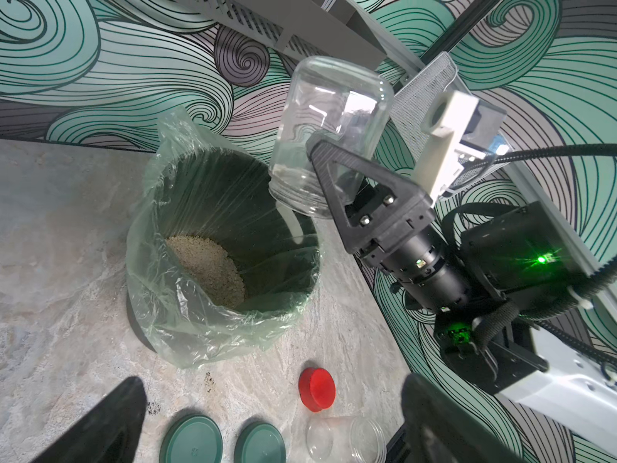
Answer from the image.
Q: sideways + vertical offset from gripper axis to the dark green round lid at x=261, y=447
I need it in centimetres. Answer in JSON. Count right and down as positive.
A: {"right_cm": -1.9, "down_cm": 37.6}
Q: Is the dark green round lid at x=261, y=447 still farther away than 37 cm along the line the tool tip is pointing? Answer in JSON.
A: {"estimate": false}
